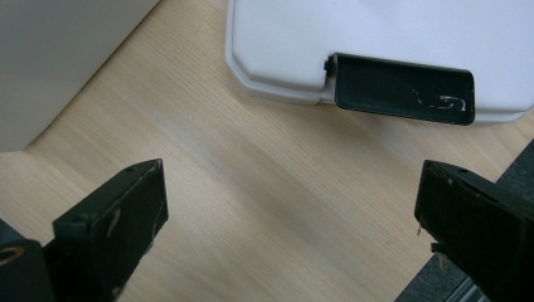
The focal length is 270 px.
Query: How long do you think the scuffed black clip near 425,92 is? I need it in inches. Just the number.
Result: 2.6
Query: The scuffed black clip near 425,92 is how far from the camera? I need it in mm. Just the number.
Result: 128
